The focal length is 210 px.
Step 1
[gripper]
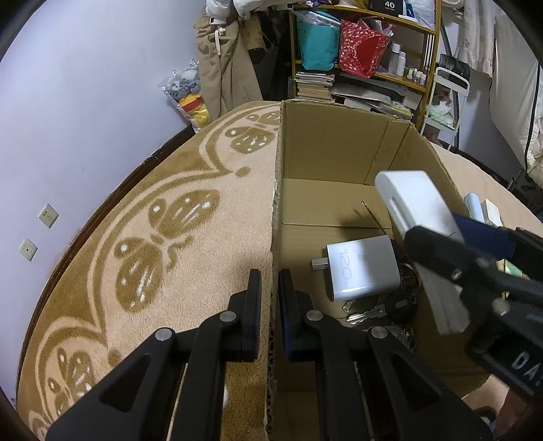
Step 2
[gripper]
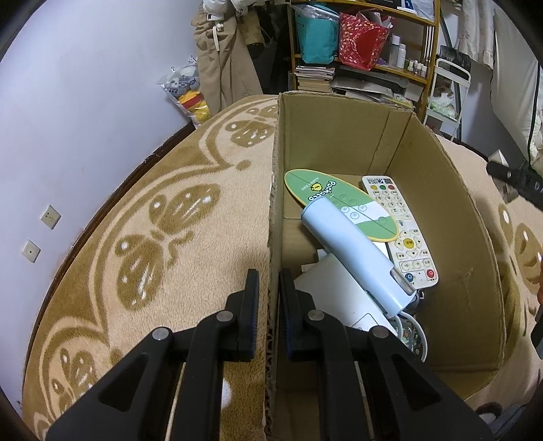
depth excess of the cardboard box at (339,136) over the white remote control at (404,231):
36 mm
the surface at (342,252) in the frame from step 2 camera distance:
142 mm
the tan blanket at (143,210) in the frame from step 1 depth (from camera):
276 mm
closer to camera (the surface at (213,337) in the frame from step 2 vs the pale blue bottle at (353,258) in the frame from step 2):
the surface at (213,337) in the frame from step 2
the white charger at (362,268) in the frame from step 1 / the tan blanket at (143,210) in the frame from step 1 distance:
297 mm
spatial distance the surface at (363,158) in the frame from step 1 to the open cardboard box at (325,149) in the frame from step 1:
46 mm
